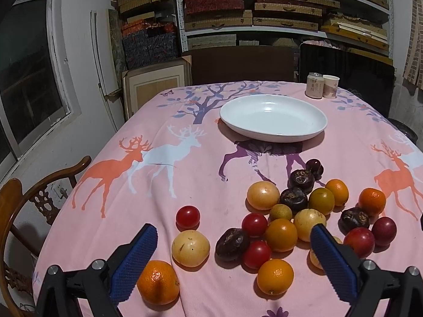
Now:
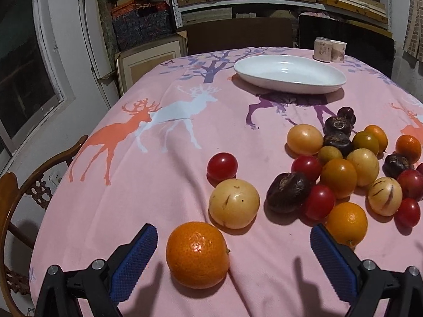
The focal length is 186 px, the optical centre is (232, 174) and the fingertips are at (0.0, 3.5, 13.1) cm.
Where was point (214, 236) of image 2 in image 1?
[167, 272]
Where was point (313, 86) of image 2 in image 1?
[286, 136]
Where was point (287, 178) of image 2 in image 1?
[232, 234]
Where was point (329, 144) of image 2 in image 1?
[282, 202]
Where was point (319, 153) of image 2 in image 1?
[271, 209]
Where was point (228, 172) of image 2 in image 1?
[192, 222]
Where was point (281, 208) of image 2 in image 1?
[223, 257]
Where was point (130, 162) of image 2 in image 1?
[121, 200]
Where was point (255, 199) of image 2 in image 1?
[203, 248]
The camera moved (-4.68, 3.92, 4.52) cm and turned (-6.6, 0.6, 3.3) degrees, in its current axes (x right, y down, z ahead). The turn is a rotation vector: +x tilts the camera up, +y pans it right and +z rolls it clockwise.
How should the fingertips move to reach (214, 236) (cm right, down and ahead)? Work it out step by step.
Same point in image 1: (167, 272)
Lens distortion: too large to triangulate
Depth by eye ≈ 11.1 cm
Right of the camera ≈ -1.1 cm
Down from the camera ≈ 3.9 cm
From the fingertips = (right, down, depth) − fingertips = (-1.1, 3.9, 11.1) − (0.0, 3.5, 13.1) = (-1.1, 0.4, -2.0) cm
Is that point where the fingertips would close? yes
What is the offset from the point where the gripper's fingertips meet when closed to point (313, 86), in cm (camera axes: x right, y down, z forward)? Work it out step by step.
Same point in image 1: (286, 136)
Lens distortion: too large to triangulate
Depth by eye ≈ 27.0 cm
Right of the camera ≈ 13.6 cm
Down from the camera ≈ -14.9 cm
From the fingertips = (right, down, depth) − fingertips = (13.6, -14.9, 27.0) − (0.0, 3.5, 13.1) = (13.6, -18.4, 13.9) cm
Is that point where the fingertips would close? no
